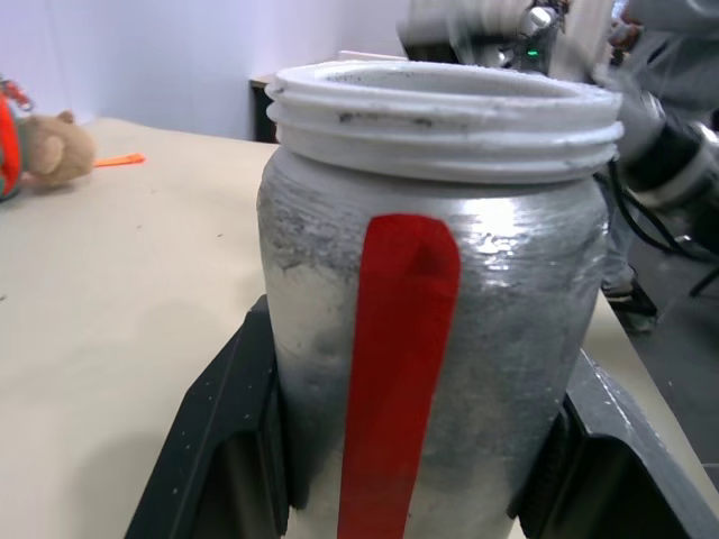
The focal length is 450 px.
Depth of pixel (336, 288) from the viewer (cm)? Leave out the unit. 5.6
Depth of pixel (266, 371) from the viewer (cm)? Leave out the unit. 6.4
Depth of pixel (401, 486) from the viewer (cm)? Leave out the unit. 6.0
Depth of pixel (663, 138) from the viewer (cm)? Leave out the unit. 28.1
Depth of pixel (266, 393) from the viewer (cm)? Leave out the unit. 6.1
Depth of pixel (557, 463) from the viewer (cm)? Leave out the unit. 6.2
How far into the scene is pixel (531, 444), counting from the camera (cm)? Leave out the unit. 6.1
